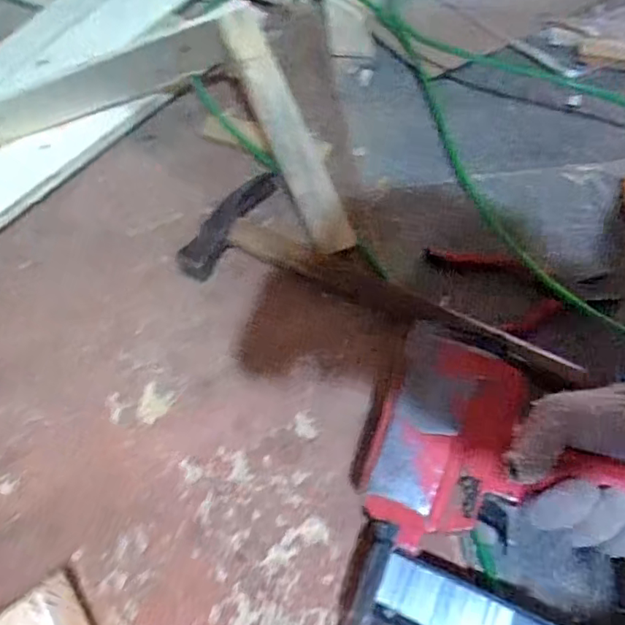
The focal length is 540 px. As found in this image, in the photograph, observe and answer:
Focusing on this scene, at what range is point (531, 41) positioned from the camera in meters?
0.724

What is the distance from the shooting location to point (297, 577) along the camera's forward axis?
16.40 inches

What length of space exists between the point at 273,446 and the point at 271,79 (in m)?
0.369

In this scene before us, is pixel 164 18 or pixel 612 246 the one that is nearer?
pixel 612 246

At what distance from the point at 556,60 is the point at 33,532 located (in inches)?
31.55

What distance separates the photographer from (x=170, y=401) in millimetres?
492

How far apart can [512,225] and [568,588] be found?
1.150ft

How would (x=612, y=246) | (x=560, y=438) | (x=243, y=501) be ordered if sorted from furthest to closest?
(x=612, y=246)
(x=243, y=501)
(x=560, y=438)

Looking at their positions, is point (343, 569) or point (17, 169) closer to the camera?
point (343, 569)

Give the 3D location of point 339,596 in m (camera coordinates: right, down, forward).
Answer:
(0.021, 0.214, 0.411)

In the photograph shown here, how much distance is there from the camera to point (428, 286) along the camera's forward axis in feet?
1.787

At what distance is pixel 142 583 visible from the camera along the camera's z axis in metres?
0.419

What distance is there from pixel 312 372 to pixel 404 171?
276 mm

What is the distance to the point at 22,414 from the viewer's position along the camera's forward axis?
49.3 cm

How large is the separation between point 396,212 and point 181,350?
0.896 feet

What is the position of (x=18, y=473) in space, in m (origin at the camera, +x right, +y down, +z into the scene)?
(-0.253, 0.139, 0.467)

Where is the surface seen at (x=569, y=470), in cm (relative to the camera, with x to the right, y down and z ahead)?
(17.2, 10.6, 36.4)

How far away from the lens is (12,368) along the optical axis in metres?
0.519

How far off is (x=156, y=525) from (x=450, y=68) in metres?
0.629

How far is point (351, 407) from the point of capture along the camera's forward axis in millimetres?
485

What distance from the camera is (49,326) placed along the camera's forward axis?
0.546 metres

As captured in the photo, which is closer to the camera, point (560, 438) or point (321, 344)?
point (560, 438)

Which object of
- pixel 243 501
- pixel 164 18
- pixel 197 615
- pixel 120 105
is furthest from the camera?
pixel 164 18
